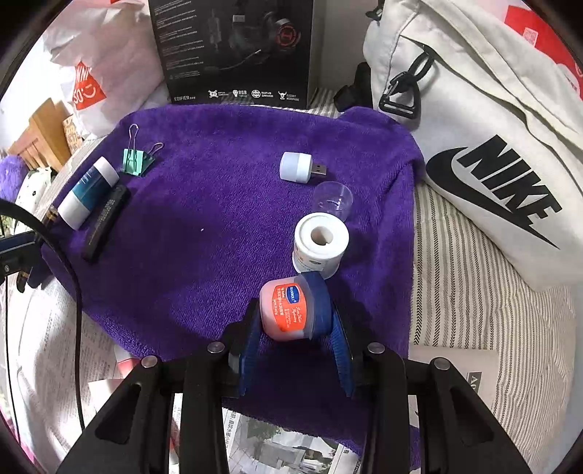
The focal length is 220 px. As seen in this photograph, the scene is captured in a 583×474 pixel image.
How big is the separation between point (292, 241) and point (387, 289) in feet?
0.224

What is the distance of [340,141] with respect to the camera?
17.0 centimetres

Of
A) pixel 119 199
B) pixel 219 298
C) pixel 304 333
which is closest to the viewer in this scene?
pixel 304 333

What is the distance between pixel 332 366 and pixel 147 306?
124 mm

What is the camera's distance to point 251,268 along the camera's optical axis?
5.43 inches

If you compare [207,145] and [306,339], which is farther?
[207,145]

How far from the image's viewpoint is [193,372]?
0.062 metres

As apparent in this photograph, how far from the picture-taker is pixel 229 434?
0.093m

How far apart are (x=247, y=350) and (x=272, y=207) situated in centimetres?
10.6

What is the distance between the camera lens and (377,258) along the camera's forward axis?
5.33 inches

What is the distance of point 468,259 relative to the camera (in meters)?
0.149

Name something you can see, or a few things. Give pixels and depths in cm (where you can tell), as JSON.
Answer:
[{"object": "USB light", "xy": [301, 167], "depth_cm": 15.4}, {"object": "clear cap", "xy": [333, 201]}, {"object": "small pink jar", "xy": [286, 310], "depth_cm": 10.6}, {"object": "white tape roll", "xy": [320, 243], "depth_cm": 12.2}]

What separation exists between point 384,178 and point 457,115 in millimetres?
80

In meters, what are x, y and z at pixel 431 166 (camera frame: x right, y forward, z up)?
(0.114, 0.154, 0.068)

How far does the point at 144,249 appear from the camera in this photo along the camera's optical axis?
0.142m

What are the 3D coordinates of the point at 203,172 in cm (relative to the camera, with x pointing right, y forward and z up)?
(-8.2, 17.7, 6.6)

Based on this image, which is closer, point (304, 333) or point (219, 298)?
point (304, 333)

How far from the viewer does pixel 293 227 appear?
0.152m
